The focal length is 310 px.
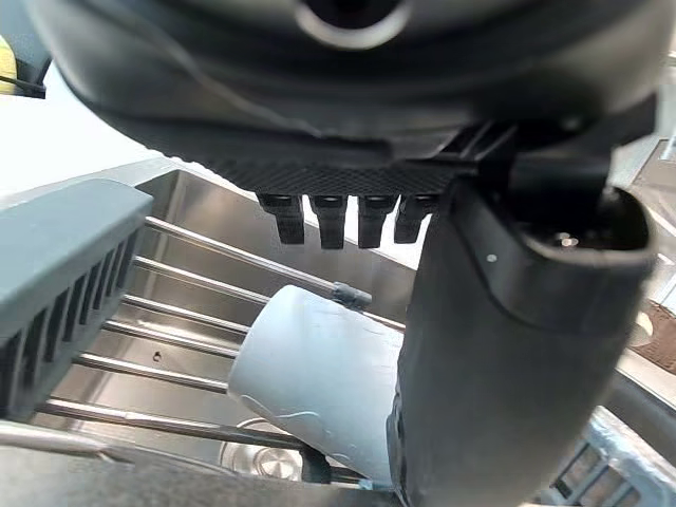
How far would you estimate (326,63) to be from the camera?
4.3 centimetres

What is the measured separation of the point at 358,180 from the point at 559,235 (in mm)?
43

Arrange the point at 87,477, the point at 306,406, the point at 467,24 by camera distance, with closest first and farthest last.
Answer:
1. the point at 467,24
2. the point at 87,477
3. the point at 306,406

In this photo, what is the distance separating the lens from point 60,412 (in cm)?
13.7

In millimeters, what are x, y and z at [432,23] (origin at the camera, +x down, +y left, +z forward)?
(-29, -10, 38)

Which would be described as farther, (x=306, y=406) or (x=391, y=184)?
(x=306, y=406)

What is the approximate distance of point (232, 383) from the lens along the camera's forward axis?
0.488 ft

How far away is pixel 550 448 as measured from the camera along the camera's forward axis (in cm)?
6.4

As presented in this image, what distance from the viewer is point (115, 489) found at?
2.78 inches

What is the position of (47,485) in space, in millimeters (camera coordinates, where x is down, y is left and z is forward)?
(47, 67, 66)

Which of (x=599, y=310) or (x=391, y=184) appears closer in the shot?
(x=599, y=310)

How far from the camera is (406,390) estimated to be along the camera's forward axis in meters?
0.079

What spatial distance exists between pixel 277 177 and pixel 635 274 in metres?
0.071

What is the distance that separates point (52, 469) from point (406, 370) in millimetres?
84

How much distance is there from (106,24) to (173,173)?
296 mm

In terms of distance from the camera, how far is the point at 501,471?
70 millimetres

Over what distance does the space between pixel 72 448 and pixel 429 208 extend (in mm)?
121

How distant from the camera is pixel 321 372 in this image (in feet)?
0.471

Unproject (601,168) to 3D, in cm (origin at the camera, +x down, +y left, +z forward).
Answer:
(-1.5, -3.6, 4.6)

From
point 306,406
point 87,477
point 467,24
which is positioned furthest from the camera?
point 306,406

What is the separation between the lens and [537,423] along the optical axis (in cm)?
6.2

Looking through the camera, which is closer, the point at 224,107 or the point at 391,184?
the point at 224,107

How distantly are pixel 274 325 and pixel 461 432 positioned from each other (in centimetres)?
10.5
